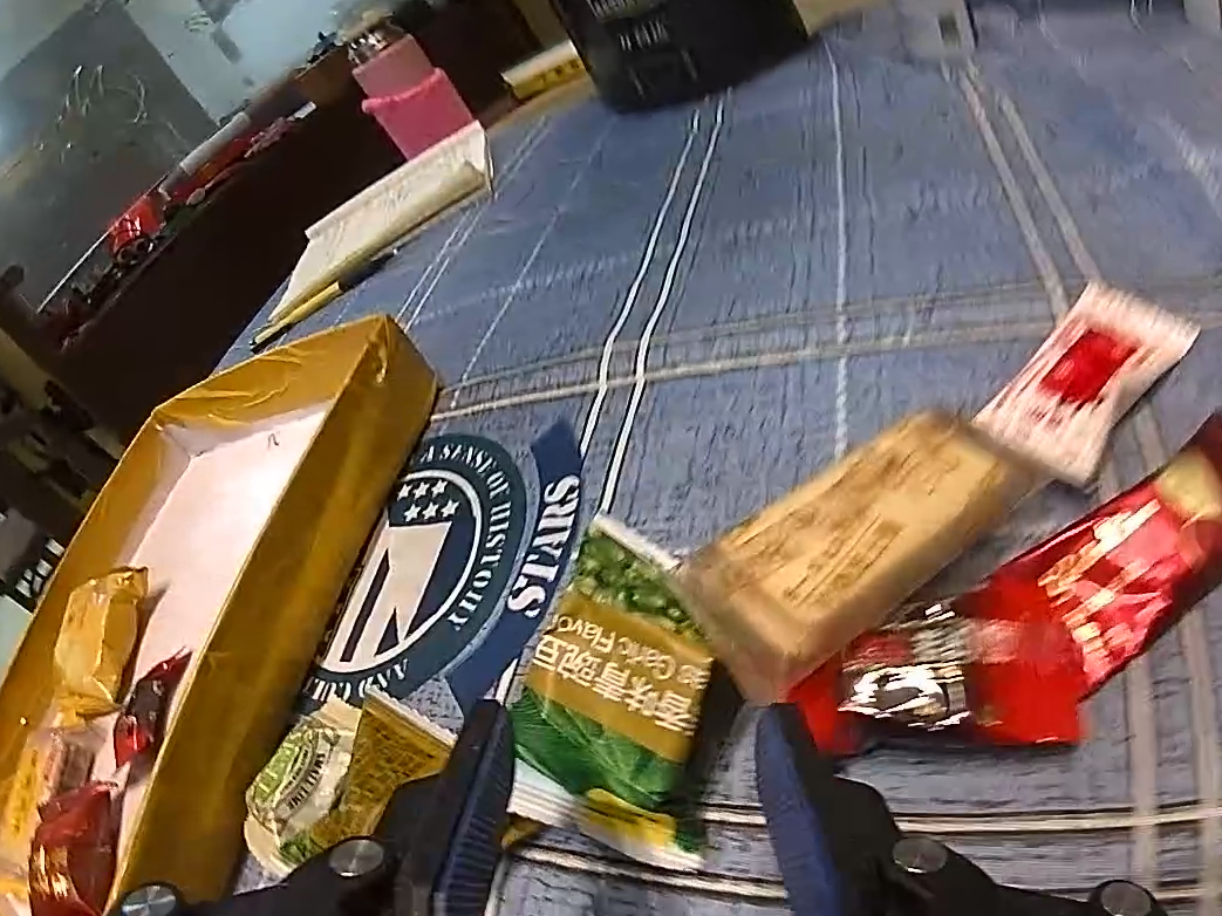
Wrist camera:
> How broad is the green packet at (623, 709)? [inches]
About 1.9 in
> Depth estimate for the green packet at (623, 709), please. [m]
About 0.144 m
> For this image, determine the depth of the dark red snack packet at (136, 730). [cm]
About 23.2 cm
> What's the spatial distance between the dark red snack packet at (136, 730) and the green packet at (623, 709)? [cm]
About 22.0 cm
